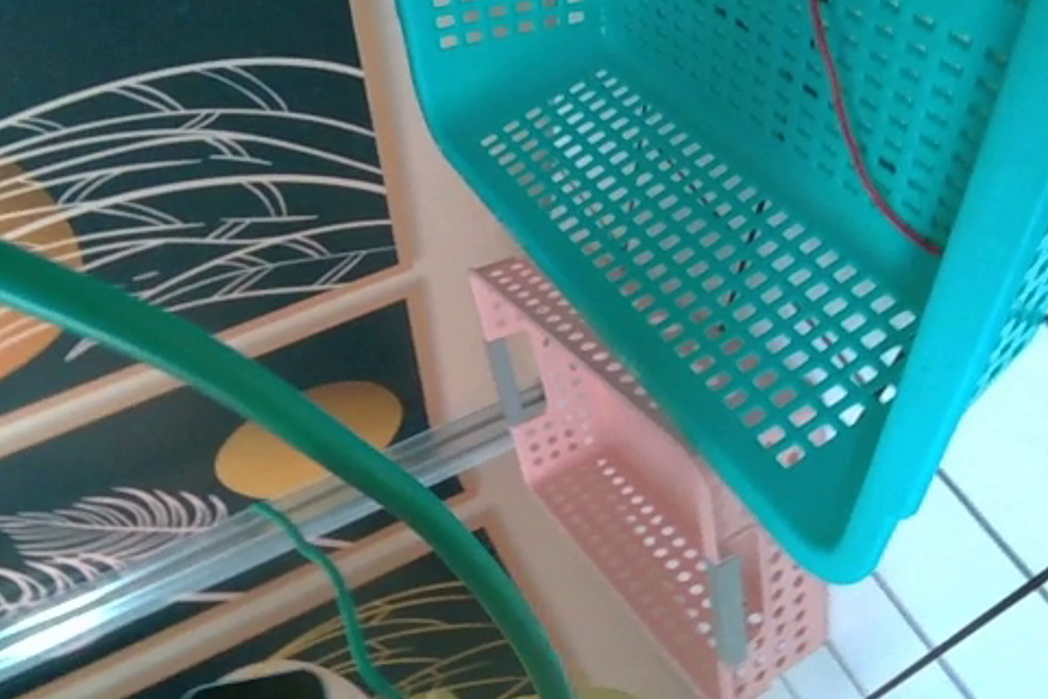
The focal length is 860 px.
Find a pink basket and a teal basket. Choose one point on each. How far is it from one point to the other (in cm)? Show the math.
Pink basket: pixel (715, 591), depth ≈ 43.3 cm
Teal basket: pixel (624, 94), depth ≈ 43.5 cm
Gap in the image plane ≈ 25.5 cm
Depth gap = 43.5 − 43.3 = 0.2 cm
Distance = √(gap in the image plane² + depth gap²) = √(25.5² + 0.2²) = 25.5 cm
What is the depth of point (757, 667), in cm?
49.7
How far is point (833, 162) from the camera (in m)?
0.344
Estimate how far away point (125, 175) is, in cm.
50.2
